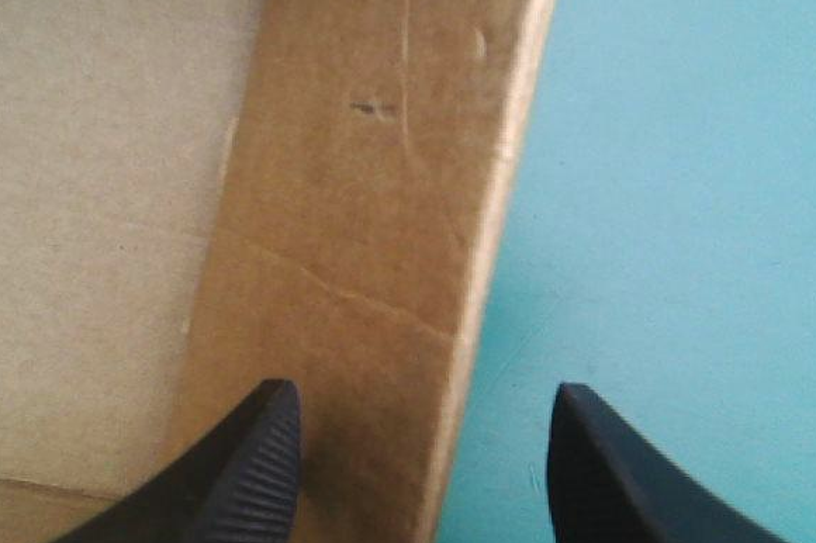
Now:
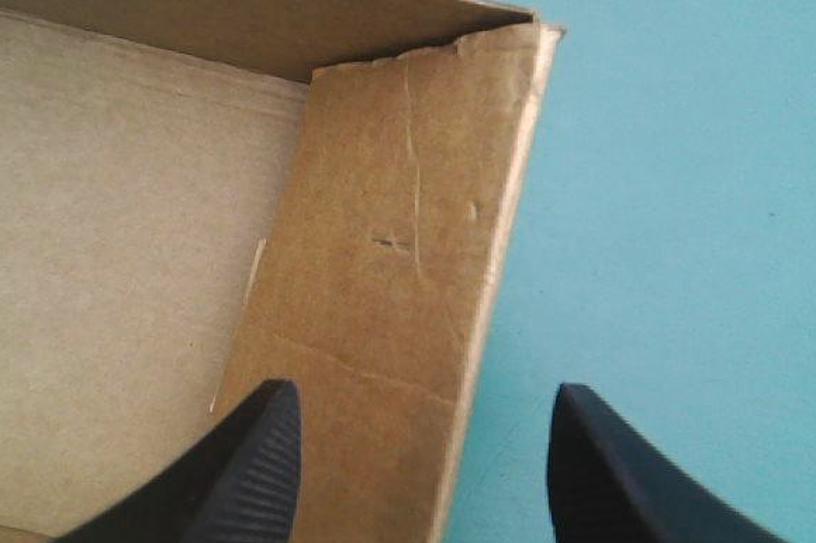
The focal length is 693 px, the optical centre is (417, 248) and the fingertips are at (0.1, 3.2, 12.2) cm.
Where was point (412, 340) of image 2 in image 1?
[398, 247]
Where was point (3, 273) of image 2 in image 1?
out of view
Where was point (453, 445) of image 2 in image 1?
[452, 394]
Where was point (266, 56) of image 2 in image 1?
out of view
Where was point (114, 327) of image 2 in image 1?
[22, 229]
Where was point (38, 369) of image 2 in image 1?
out of view
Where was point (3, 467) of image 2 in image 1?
out of view
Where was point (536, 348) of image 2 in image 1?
[557, 234]
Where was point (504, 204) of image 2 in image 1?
[528, 26]
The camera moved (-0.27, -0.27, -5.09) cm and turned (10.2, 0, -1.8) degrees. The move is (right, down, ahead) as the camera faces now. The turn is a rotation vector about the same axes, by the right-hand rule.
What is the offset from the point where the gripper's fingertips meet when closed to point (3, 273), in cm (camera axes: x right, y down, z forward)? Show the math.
Same point in image 1: out of view, so can't triangulate
Depth ≈ 25.1 cm
Right of the camera ≈ -14.8 cm
Down from the camera ≈ 0.9 cm
From the fingertips = (right, down, depth) - fingertips = (-14.8, 0.9, 25.1) - (0.1, 3.2, 12.2) = (-14.9, -2.3, 12.9) cm
Would the fingertips close on that exact spot? no
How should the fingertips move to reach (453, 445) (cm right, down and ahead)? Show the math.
Same point in image 1: (452, 394)
Lens distortion: small
With the camera's turn undone = (452, 394) rotated by (-10.2, 0, 1.8) degrees = (447, 530)
Shift in y = 530 - 445 = 85 px
Pixels from centre = 530 - 248 = 282 px
Depth = (focal length · move down - pixels from centre · move ahead) / shift = (693 · (-0.27) - 282 · (-5.09)) / 85 = (-187.11 - (-1435.38)) / 85 = 1248.27 / 85 = 14.7 cm
Right of the camera = (x - centre x) · depth / focal length = (453 - 417) · 14.7 / 693 = 0.8 cm
Down from the camera = (y - centre y) · depth / focal length = (445 - 248) · 14.7 / 693 = 4.2 cm
From the fingertips = (right, down, depth) - fingertips = (0.8, 4.2, 14.7) - (0.1, 3.2, 12.2) = (0.7, 1.0, 2.5) cm
Would the fingertips close on that exact spot? no
